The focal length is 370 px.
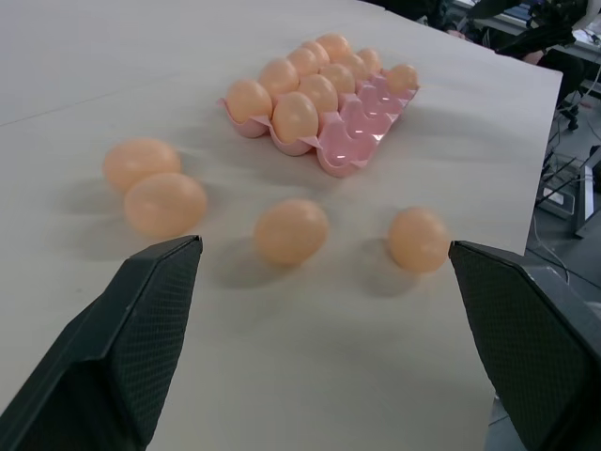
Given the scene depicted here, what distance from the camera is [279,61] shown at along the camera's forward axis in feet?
1.07

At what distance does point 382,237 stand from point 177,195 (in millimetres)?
137

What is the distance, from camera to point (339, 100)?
0.35 m

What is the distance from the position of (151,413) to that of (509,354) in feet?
0.23

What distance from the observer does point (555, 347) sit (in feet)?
0.20

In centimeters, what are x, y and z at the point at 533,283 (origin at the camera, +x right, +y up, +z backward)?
(4.4, -1.1, -6.9)

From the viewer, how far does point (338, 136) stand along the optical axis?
1.002 feet

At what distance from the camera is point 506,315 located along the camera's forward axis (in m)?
0.07

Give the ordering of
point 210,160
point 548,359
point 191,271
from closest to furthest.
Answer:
point 548,359 < point 191,271 < point 210,160

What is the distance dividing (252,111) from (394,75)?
0.18 metres

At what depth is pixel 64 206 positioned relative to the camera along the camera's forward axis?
0.23 meters

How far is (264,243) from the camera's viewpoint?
204 millimetres

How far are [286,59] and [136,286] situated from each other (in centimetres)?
30.9

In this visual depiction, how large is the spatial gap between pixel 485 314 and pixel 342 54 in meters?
0.38

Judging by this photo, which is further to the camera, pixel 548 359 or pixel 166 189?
pixel 166 189

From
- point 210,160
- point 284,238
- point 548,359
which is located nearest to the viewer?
point 548,359

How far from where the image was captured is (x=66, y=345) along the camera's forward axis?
0.06m

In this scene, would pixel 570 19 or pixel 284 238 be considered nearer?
pixel 284 238

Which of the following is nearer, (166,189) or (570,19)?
(166,189)

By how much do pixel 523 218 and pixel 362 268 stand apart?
7.00 inches

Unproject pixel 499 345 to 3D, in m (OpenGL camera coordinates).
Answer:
(0.042, -0.025, -0.077)

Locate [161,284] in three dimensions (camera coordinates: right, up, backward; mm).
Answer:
(-28, -11, -74)

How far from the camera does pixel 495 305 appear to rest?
0.260 feet
